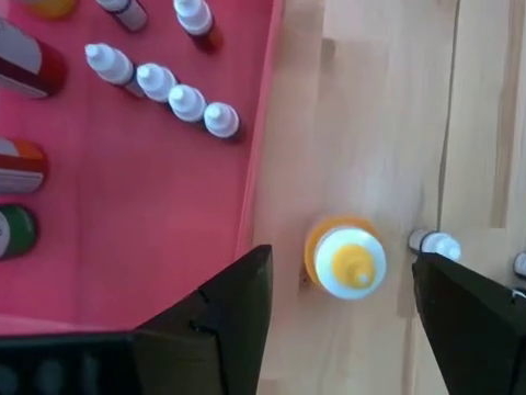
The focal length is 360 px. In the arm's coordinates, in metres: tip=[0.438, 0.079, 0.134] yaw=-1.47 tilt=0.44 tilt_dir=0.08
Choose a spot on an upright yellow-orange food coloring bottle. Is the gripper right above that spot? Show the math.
Upright yellow-orange food coloring bottle: pixel (344, 260)
Where the gripper would land: (343, 258)
Offset right in the image ~ 0.001 m
Offset up in the image ~ 0.000 m
Image right, in the arm's axes = (cos(yaw), sin(yaw)) = (cos(-1.47), sin(-1.47)) = (0.101, -0.995)
Image up, in the arm's axes = (-sin(yaw), cos(yaw)) = (0.995, 0.101)
Move = offset right * image right + offset up * image up = 0.001 * (0.101, -0.995) + 0.000 * (0.995, 0.101) = (0.000, -0.001) m
Goal = tip + move = (0.438, 0.079) + (0.000, -0.001) = (0.438, 0.078) m
Length of the move = sqrt(0.000**2 + (-0.001)**2) = 0.001 m
Lined up (within 0.02 m)? 0.001 < 0.02, so yes
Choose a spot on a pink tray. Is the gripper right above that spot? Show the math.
Pink tray: pixel (126, 241)
Where the gripper would land: (343, 258)
Offset right in the image ~ -0.129 m
Offset up in the image ~ 0.004 m
Image right, in the arm's axes = (cos(yaw), sin(yaw)) = (cos(-1.47), sin(-1.47)) = (0.101, -0.995)
Image up, in the arm's axes = (-sin(yaw), cos(yaw)) = (0.995, 0.101)
Move = offset right * image right + offset up * image up = -0.129 * (0.101, -0.995) + 0.004 * (0.995, 0.101) = (-0.009, 0.129) m
Goal = tip + move = (0.438, 0.079) + (-0.009, 0.129) = (0.429, 0.208) m
Length of the move = sqrt((-0.009)**2 + 0.129**2) = 0.129 m
Lined up (within 0.02 m)? 0.129 >= 0.02, so no
